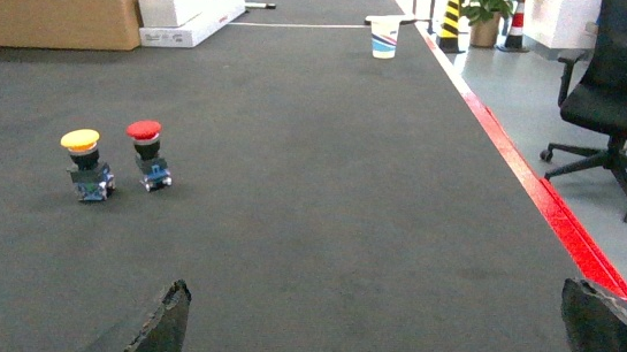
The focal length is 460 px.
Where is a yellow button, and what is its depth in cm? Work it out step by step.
Position in the image: (78, 140)
Opposite edges: (61, 140), (97, 140)
Apparent span = 97 − 61 = 36 px
Actual span ≈ 3.9 cm
Distance from the camera = focal length × actual span ÷ apparent span = 460 × 3.9 ÷ 36 = 49.8 cm
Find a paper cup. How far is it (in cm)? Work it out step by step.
Position in the image: (385, 28)
Opposite edges: (385, 17), (385, 58)
Apparent span = 58 − 17 = 41 px
Actual span ≈ 9.0 cm
Distance from the camera = focal length × actual span ÷ apparent span = 460 × 9.0 ÷ 41 = 101.0 cm
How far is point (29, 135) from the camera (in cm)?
69.7
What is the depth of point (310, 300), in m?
0.403
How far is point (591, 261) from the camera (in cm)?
46.0
